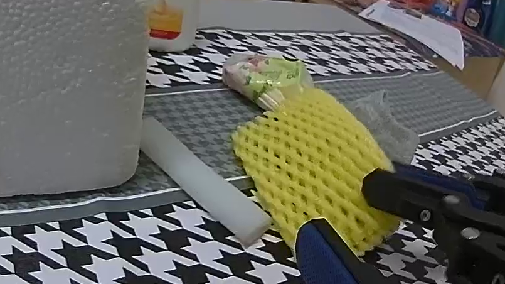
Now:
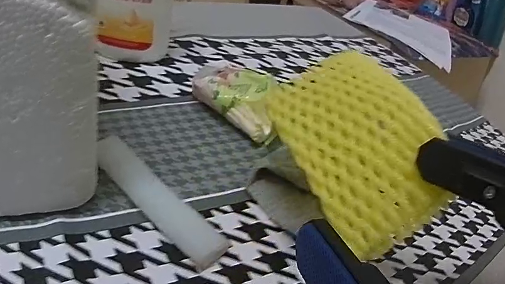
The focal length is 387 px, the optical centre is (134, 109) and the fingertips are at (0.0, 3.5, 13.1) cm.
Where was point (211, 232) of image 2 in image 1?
[254, 210]
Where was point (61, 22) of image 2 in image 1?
out of view
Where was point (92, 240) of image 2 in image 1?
[135, 218]
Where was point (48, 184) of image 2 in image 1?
[91, 160]
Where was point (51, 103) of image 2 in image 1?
[104, 73]
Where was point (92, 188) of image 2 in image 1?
[133, 167]
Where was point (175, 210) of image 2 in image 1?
[218, 188]
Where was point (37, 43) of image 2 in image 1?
[93, 10]
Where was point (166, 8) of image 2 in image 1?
out of view
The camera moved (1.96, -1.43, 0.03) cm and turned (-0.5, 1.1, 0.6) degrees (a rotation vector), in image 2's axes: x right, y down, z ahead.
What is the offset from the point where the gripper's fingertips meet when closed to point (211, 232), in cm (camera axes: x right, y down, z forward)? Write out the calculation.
In image 1: (254, 210)
Lens distortion: too large to triangulate
Estimated depth: about 19.3 cm
Right of the camera: about 4.0 cm
Down from the camera: about 6.4 cm
From the fingertips = (right, down, depth) - fingertips = (4.0, 6.4, 19.3) - (0.0, 3.5, 13.1) = (4.0, 2.9, 6.2) cm
Between the fingers? no
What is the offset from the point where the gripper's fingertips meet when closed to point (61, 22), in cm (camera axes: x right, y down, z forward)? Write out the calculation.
In image 1: out of view, so can't triangulate
Estimated depth: about 15.1 cm
Right of the camera = (x - centre x) * depth / focal length = (61 - 134) * 15.1 / 387 = -2.8 cm
Down from the camera = (y - centre y) * depth / focal length = (22 - 109) * 15.1 / 387 = -3.4 cm
From the fingertips = (right, down, depth) - fingertips = (-2.8, -3.4, 15.1) - (0.0, 3.5, 13.1) = (-2.8, -6.9, 2.0) cm
Between the fingers? no
